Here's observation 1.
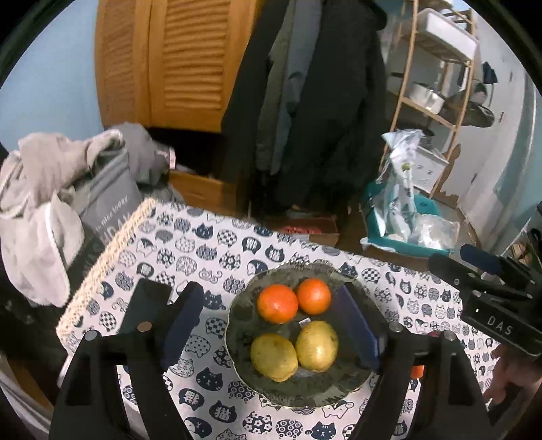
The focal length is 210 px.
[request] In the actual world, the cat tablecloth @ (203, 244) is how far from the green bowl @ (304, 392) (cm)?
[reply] 33.7 centimetres
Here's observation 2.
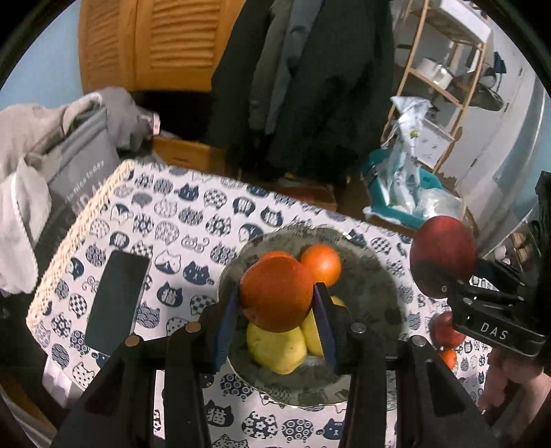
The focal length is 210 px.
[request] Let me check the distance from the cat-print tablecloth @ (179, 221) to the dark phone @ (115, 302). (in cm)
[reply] 16.7 centimetres
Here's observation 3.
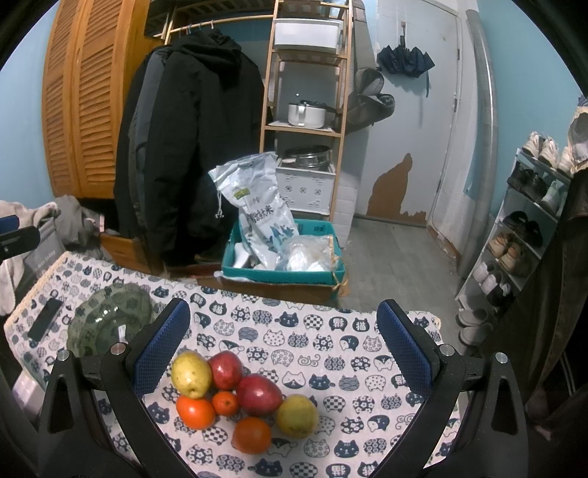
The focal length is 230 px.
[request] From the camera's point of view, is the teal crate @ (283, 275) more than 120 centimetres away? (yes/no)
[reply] no
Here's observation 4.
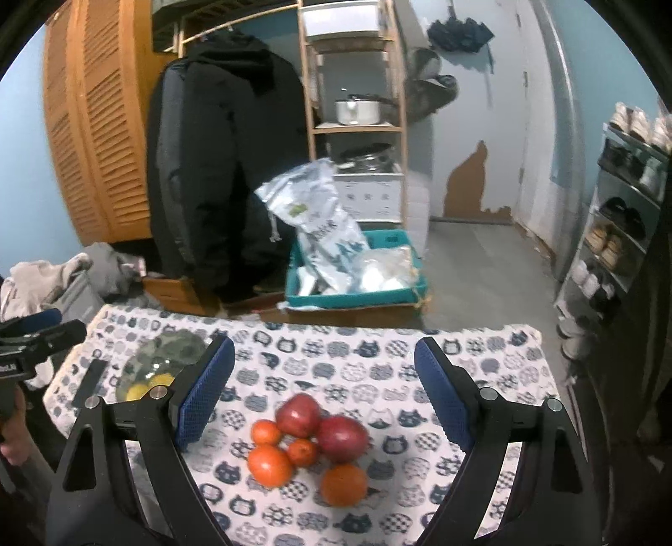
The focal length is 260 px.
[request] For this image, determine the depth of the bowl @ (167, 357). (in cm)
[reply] 47.7 centimetres
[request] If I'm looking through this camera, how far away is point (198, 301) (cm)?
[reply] 98.6 centimetres
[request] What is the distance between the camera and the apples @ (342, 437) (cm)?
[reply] 28.0 centimetres
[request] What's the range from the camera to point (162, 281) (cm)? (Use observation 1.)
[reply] 34.5 centimetres
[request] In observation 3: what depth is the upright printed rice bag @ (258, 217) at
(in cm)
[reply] 65.7 centimetres
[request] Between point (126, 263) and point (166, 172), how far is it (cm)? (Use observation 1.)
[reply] 57.1 centimetres
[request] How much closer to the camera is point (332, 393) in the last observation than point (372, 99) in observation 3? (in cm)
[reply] 26.4 centimetres
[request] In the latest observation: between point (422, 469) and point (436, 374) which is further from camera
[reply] point (422, 469)
